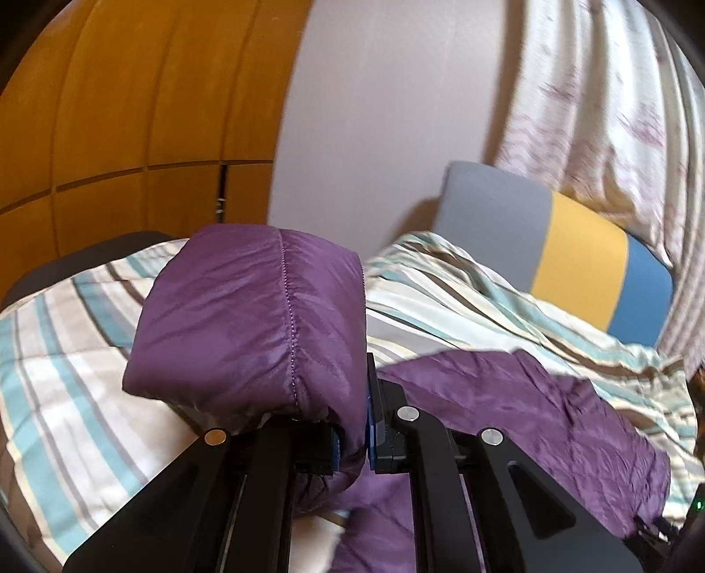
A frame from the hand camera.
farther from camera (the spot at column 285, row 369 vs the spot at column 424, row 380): The spot at column 424, row 380
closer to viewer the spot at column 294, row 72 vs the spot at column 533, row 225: The spot at column 533, row 225
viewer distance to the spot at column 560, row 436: 0.223 meters
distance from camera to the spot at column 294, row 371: 0.071 meters
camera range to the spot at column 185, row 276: 0.090 meters
